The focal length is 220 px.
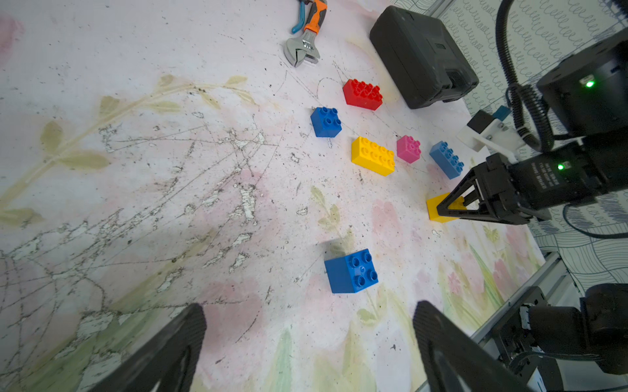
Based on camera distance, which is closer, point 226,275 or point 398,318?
point 226,275

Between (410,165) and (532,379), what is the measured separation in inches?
13.57

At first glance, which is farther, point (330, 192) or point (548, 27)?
point (548, 27)

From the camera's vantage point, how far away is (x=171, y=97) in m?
0.222

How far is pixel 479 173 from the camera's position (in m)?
0.283

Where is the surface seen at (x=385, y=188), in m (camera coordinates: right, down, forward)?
(0.113, -0.003, 0.328)

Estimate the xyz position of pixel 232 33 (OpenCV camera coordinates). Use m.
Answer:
(-0.102, -0.194, 0.291)

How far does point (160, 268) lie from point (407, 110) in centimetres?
45.9

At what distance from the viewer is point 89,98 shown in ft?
0.616

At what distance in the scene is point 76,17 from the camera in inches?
8.10

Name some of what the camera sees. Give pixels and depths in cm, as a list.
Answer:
- light blue oblong brick (445, 159): 41.0 cm
- lone blue brick (351, 270): 20.5 cm
- pink brick (409, 149): 35.8 cm
- small yellow brick (432, 204): 35.6 cm

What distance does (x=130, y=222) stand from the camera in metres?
0.172

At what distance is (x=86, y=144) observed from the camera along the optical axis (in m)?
0.176

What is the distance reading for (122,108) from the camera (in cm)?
19.7

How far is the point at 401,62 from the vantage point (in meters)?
0.430

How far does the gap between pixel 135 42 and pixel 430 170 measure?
0.453m

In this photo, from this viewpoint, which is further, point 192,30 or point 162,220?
point 192,30

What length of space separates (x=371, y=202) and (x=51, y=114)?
0.324m
